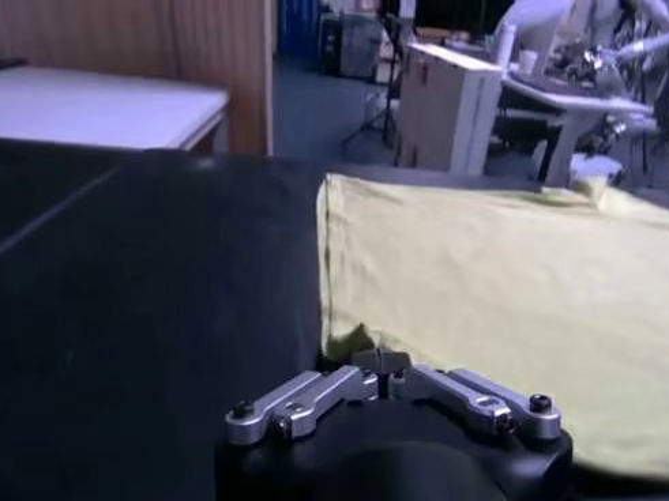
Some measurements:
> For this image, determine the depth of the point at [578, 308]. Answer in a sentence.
Seen from the camera, the point at [578, 308] lies at a depth of 0.41 m.
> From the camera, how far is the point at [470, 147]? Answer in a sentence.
In camera coordinates, the point at [470, 147] has a depth of 1.31 m.
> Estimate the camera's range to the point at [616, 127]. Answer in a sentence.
In camera coordinates, the point at [616, 127] has a depth of 2.13 m.
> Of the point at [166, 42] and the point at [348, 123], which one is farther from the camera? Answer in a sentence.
Ranking the point at [348, 123] and the point at [166, 42] by depth, the farther comes out as the point at [348, 123].
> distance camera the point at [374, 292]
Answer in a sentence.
The camera is separated from the point at [374, 292] by 0.42 m.
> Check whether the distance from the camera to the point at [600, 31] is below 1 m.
no
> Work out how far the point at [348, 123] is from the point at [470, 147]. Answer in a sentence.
The point at [470, 147] lies at a distance from the point at [348, 123] of about 2.80 m.
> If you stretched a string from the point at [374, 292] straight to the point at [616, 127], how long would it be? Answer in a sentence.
As the crow flies, the point at [374, 292] to the point at [616, 127] is 2.28 m.
